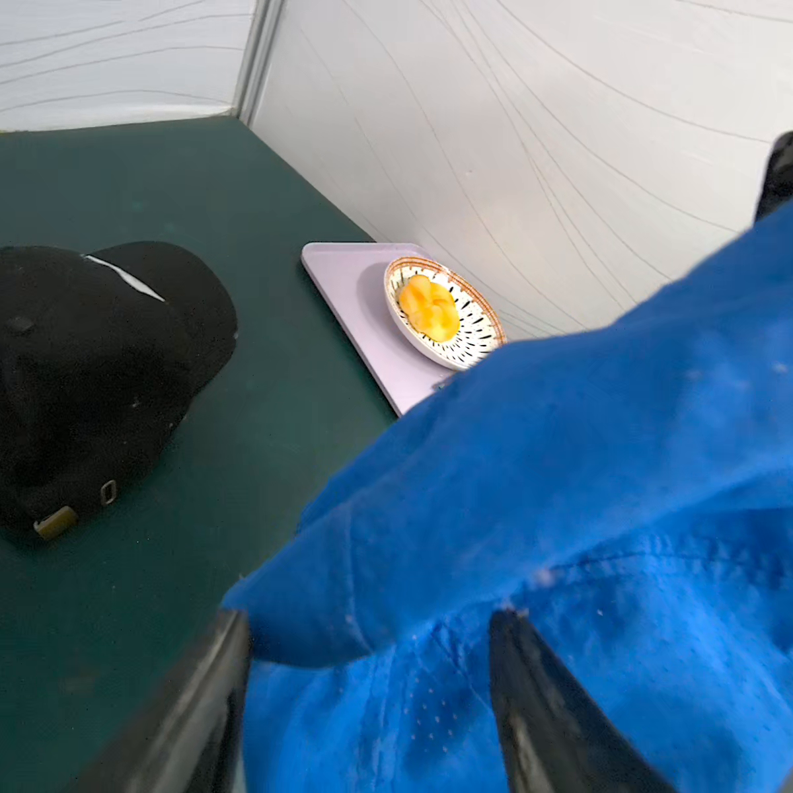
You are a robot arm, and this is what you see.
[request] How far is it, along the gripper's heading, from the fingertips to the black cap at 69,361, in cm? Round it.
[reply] Roughly 20 centimeters
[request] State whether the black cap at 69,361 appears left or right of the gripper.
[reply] Left
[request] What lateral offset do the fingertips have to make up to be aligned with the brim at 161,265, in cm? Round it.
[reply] Left: 20 centimeters
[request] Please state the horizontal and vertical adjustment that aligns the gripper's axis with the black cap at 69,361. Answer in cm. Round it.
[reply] Left: 20 centimeters, then down: 3 centimeters
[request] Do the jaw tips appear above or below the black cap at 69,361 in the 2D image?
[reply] Below
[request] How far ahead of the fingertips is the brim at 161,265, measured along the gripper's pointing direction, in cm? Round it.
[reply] Roughly 37 centimeters
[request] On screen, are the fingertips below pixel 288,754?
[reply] No
